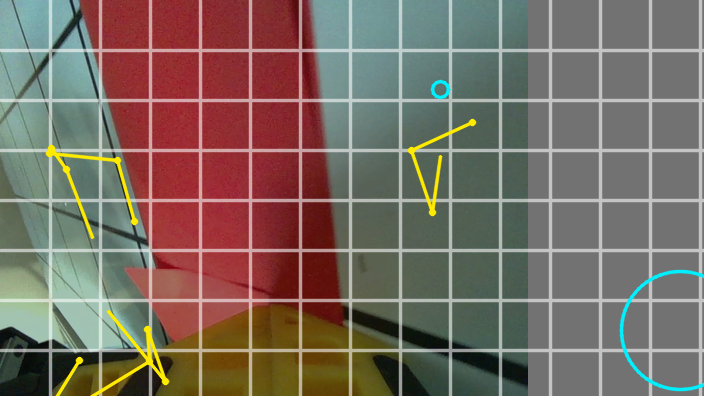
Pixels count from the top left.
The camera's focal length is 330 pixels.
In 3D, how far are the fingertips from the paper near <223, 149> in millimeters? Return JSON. {"answer_mm": 51}
